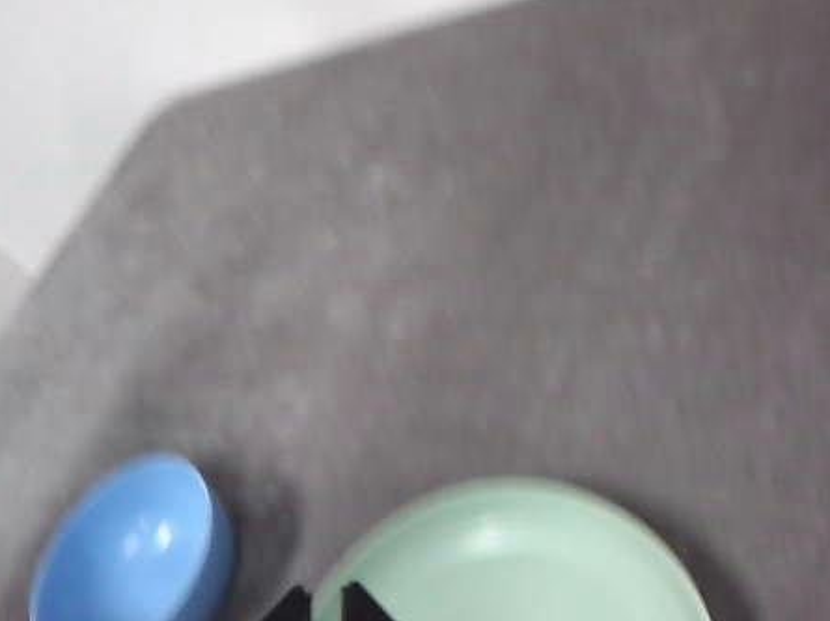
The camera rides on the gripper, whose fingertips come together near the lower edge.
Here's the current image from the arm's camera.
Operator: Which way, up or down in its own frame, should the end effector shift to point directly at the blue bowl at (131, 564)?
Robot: Down
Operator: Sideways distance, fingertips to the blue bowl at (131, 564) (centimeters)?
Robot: Left 12.4 centimeters
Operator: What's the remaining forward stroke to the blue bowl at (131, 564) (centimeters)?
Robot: 36.8 centimeters
